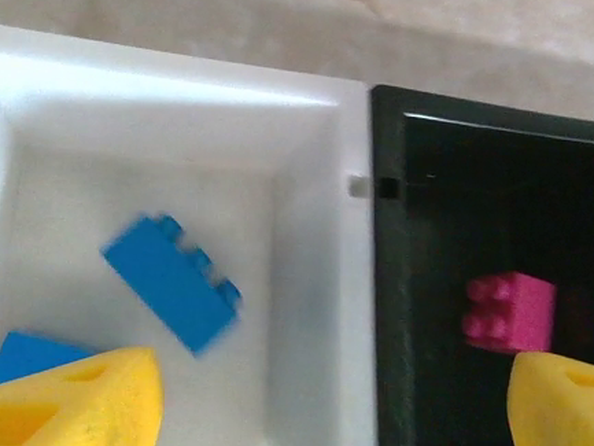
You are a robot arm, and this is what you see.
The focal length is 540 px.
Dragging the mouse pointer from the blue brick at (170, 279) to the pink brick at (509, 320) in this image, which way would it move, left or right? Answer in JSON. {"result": "right"}
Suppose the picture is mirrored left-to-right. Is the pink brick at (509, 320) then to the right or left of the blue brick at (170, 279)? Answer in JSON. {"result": "left"}
